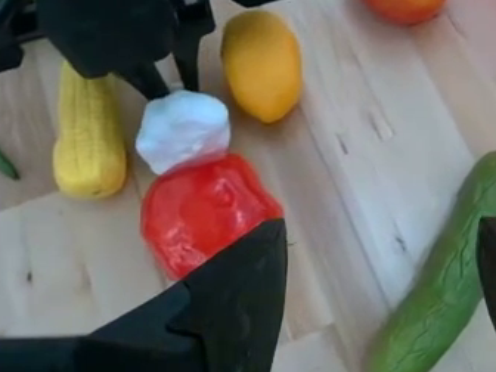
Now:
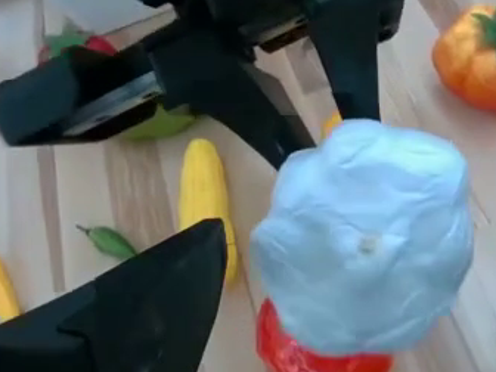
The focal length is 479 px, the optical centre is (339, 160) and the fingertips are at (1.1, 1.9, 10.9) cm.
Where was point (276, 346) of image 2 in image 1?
[160, 227]
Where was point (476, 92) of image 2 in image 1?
out of view
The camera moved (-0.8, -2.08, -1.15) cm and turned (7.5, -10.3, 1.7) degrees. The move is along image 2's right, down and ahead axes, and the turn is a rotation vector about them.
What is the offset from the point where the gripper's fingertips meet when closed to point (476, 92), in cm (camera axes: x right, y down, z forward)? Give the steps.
In image 1: out of view, so can't triangulate
Estimated depth ~ 34.3 cm
Right of the camera = (x - centre x) * depth / focal length = (476 - 339) * 34.3 / 479 = 9.8 cm
Down from the camera = (y - centre y) * depth / focal length = (92 - 160) * 34.3 / 479 = -4.9 cm
From the fingertips = (right, down, depth) - fingertips = (9.8, -4.9, 34.3) - (1.1, 1.9, 10.9) = (8.7, -6.8, 23.4) cm
Would the fingertips close on that exact spot? no
